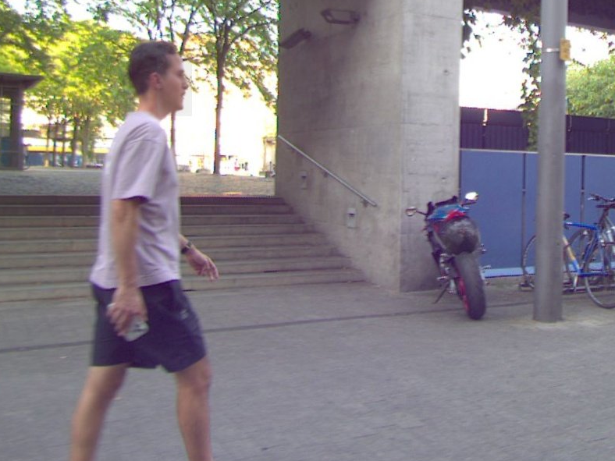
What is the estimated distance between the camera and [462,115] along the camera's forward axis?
13.5 m

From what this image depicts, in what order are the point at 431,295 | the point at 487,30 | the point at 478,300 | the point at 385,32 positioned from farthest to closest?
the point at 487,30 > the point at 385,32 > the point at 431,295 > the point at 478,300

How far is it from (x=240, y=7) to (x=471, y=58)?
2041 cm

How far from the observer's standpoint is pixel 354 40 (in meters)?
9.40

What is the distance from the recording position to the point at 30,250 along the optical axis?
8.75 m

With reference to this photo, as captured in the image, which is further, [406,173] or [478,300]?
[406,173]

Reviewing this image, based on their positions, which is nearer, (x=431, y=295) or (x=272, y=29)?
(x=431, y=295)

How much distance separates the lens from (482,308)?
23.3 ft

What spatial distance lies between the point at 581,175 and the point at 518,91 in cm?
167

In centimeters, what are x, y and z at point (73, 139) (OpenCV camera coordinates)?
(-86, -33, 306)

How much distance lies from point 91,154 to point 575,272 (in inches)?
252

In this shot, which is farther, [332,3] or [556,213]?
[332,3]

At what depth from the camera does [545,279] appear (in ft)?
23.1

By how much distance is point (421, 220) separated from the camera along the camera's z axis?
791 centimetres

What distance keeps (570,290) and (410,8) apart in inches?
139

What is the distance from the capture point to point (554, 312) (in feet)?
23.3

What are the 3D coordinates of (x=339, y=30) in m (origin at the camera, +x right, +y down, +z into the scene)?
(0.42, -2.48, 9.83)

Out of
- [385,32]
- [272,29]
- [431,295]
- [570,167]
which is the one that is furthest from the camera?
[272,29]

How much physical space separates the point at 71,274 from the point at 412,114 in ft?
20.0

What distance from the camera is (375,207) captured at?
9055 millimetres

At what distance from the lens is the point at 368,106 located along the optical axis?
9.10 metres

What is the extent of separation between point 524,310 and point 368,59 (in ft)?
11.8

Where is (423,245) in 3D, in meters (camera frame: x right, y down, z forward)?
(1.33, 0.17, 8.75)
